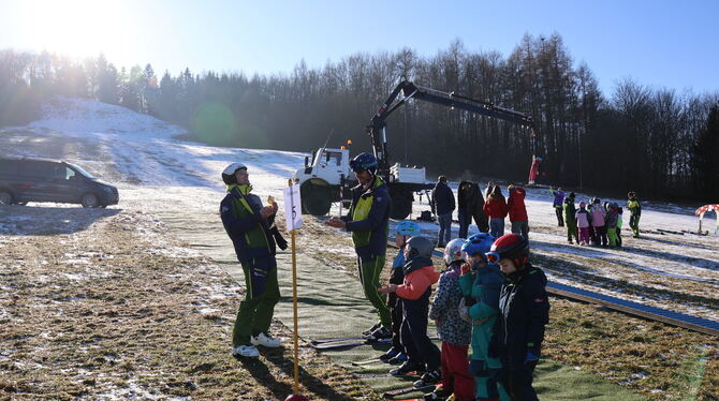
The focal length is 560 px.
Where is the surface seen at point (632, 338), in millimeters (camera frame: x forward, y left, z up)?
(6781, -3299, -1666)

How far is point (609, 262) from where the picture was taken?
14.1 metres

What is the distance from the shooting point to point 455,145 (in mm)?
62000

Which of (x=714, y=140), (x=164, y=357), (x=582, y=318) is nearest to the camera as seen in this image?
(x=164, y=357)

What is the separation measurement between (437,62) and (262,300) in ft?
220

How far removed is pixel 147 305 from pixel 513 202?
913cm

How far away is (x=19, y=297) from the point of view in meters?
7.93

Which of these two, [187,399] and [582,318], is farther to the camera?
[582,318]

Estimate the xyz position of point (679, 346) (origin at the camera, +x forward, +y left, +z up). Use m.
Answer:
(6.46, -3.68, -1.69)

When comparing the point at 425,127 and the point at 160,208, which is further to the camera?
the point at 425,127

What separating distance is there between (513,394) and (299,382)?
2.04m

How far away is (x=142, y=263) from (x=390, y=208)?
6876 millimetres

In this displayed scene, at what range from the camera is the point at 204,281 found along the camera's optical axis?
9.39 meters

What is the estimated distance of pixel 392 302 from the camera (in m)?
5.87

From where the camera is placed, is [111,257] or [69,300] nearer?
[69,300]

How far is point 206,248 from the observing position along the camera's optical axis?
12.8 meters

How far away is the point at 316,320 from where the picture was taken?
7.27m

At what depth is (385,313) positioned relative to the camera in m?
6.13

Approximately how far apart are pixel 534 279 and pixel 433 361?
5.10 ft

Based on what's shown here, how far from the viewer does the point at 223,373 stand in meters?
5.21

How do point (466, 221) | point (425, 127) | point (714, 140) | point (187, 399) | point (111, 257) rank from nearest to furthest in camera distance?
1. point (187, 399)
2. point (111, 257)
3. point (466, 221)
4. point (714, 140)
5. point (425, 127)

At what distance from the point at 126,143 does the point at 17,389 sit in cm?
5917

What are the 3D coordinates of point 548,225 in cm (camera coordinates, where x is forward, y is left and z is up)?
(2362, -797, -106)
